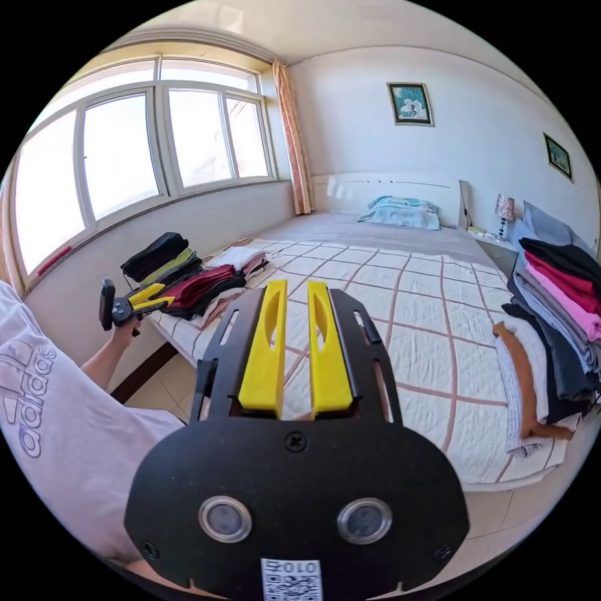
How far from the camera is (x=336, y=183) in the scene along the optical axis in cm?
231.9

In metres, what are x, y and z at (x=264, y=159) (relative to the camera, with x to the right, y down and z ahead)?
(-0.526, -2.096, 2.198)

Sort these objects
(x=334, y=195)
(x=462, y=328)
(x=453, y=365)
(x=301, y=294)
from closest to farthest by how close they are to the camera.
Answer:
(x=453, y=365), (x=462, y=328), (x=301, y=294), (x=334, y=195)

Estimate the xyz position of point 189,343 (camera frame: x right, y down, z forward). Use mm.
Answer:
(-454, 172, 649)

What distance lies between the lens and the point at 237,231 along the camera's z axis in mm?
1796

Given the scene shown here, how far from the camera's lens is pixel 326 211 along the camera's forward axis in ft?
8.326

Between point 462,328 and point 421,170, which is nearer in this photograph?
point 462,328

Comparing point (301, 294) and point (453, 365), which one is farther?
point (301, 294)

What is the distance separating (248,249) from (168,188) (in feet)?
3.983

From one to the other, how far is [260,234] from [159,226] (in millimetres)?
1014

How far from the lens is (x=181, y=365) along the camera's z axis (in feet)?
4.505

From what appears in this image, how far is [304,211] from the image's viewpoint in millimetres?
2450

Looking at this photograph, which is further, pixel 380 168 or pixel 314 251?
pixel 380 168

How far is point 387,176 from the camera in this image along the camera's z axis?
1900 millimetres

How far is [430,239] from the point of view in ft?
4.064

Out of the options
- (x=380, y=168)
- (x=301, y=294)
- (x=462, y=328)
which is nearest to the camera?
(x=462, y=328)

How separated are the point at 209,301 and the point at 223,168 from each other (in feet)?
6.318

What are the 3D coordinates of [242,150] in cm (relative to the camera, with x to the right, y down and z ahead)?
(-75.5, -197.4, 185.0)

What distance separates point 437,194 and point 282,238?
6.597 feet

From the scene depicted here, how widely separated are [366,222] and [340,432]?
2.157m

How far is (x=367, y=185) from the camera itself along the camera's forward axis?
6.886 feet

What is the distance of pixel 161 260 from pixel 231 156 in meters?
1.698

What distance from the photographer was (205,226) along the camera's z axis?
1478 millimetres
